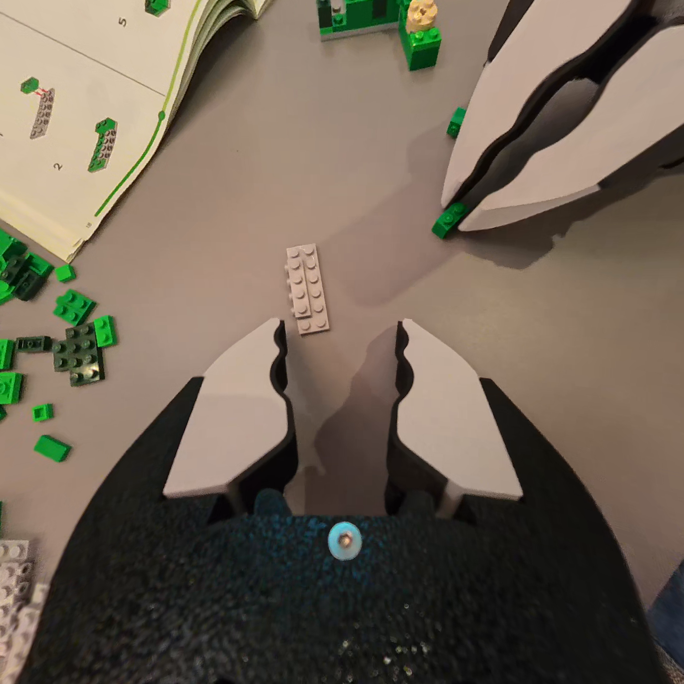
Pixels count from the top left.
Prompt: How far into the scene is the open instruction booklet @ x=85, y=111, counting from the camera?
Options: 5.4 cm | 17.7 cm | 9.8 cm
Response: 17.7 cm

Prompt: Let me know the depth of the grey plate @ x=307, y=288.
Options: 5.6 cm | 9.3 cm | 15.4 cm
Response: 15.4 cm

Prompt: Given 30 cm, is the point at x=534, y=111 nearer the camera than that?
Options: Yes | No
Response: Yes

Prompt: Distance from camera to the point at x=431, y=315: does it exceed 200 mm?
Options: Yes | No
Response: No

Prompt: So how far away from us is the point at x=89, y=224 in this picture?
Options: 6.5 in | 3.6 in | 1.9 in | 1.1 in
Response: 6.5 in

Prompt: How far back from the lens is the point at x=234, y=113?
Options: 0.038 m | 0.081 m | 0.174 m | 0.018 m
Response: 0.174 m

